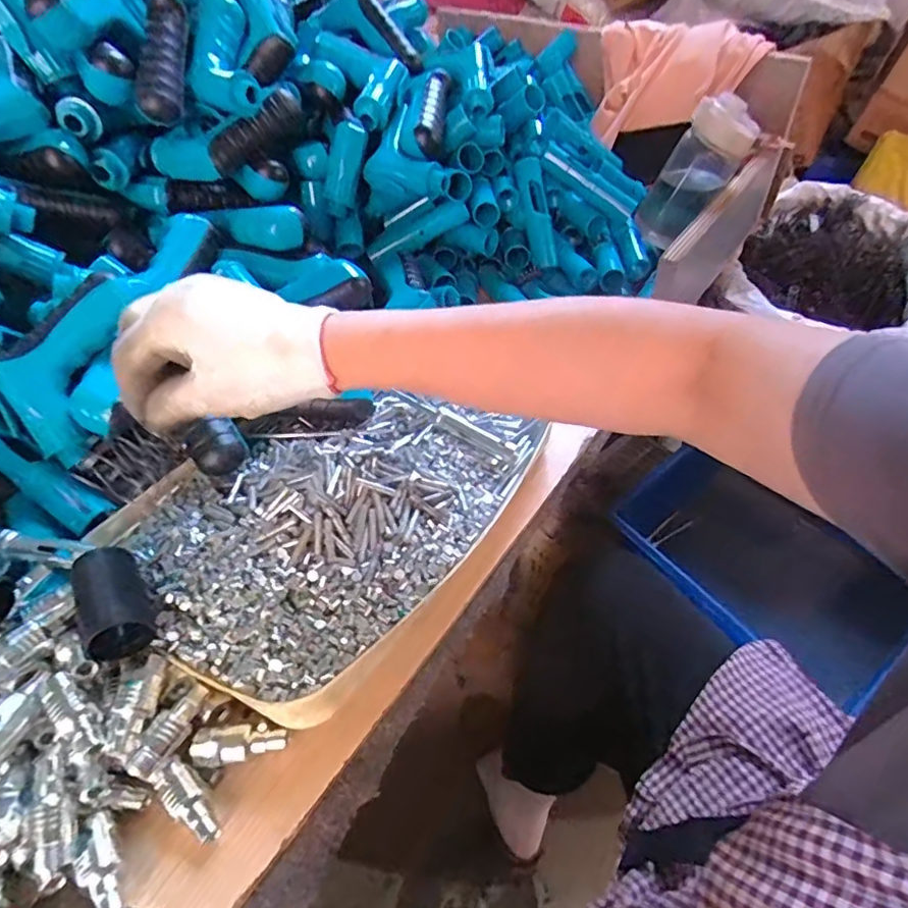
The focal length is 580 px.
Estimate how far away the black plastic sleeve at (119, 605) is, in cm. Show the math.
Edges: (113, 547), (113, 663)
Physical size: about 6.8 cm
Apparent size = 663 - 547 = 116 px
Depth = focal length * physical size / apparent size = 580 * 6.8 / 116 = 34.0 cm
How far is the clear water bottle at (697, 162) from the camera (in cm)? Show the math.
Edges: (742, 101), (653, 247)
Physical size: about 19.9 cm
Apparent size = sqrt((742 - 653)^2 + (247 - 101)^2) = 171 px
Depth = focal length * physical size / apparent size = 580 * 19.9 / 171 = 67.5 cm
